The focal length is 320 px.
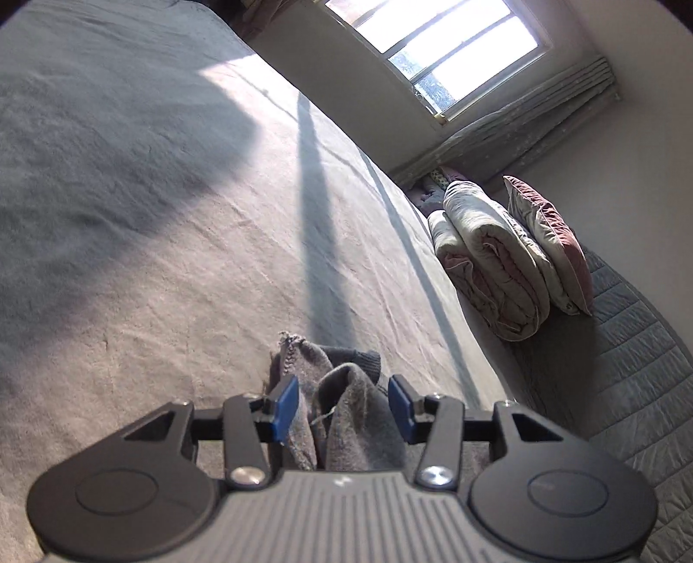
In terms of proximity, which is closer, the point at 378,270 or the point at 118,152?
the point at 118,152

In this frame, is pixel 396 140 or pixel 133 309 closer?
pixel 133 309

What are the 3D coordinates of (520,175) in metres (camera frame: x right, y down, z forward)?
(1.433, -1.032, 2.150)

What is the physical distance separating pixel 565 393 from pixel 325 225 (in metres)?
1.02

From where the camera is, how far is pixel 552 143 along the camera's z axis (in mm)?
1942

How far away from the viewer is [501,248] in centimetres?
95.1

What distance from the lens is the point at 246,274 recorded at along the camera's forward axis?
24.4cm

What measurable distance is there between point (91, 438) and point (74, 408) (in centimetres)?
1.5

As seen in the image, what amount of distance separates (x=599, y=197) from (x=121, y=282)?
2.21 metres

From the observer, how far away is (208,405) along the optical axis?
0.15m

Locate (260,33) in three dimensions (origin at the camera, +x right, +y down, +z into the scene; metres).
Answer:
(-0.584, -1.948, 1.662)

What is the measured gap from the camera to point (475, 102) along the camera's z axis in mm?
1928

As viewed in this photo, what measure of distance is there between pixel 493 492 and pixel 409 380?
31.8 centimetres

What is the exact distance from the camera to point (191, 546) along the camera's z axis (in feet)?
0.13

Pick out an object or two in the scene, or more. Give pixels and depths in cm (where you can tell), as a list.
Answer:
- wide grey bedsheet (173, 217): 21.2 cm
- pillow (550, 243): 96.1 cm
- folded quilt (490, 260): 97.1 cm
- grey knitted garment (347, 416)

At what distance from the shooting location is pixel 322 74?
1886 mm

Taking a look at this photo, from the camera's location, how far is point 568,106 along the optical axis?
171.9 cm

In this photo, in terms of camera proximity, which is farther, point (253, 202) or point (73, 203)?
point (253, 202)
